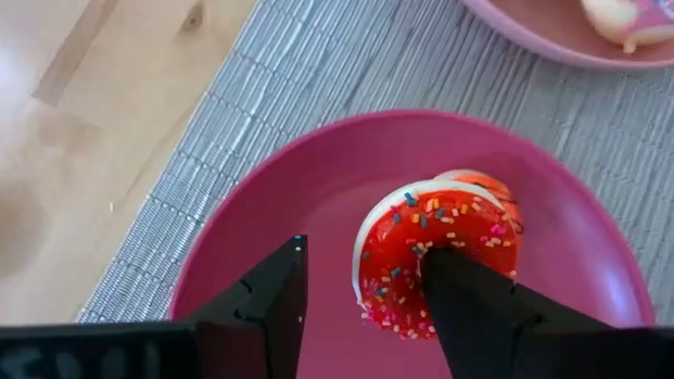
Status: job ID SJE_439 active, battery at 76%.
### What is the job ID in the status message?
The job ID is SJE_439.

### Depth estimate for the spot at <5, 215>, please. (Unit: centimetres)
15.7

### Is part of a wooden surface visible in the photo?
Yes, it is.

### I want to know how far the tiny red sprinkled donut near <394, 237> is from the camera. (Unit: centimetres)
9.6

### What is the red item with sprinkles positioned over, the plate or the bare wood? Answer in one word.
Plate

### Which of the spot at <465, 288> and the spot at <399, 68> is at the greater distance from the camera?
spot at <399, 68>

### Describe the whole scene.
A dark two-fingered gripper reaches over a pink plate, around a red-iced donut-like item covered in colourful sprinkles, with another orange item partly hidden behind it. The plate sits on a grey woven mat on a light wooden table. Part of a second pink plate, holding an item with white and lilac colouring, shows in the top right corner.

